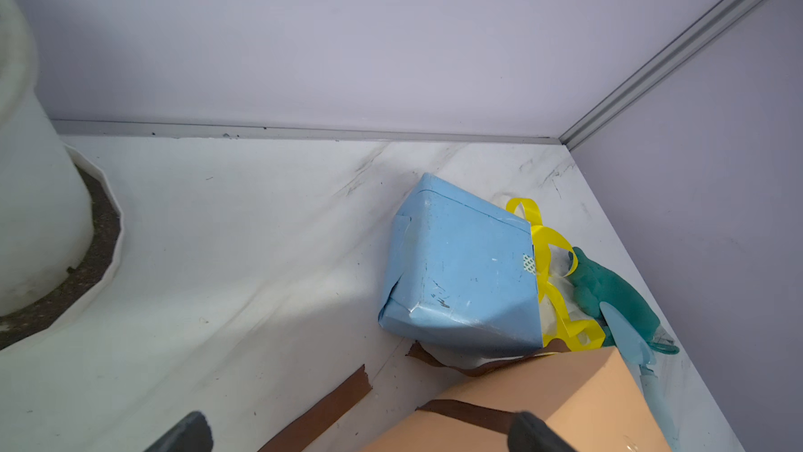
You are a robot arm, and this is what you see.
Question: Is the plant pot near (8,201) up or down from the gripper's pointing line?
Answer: Shift up.

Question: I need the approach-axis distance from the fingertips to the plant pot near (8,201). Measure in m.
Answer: 0.080 m along the approach axis.

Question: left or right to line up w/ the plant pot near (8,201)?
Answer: Left for the plant pot near (8,201).

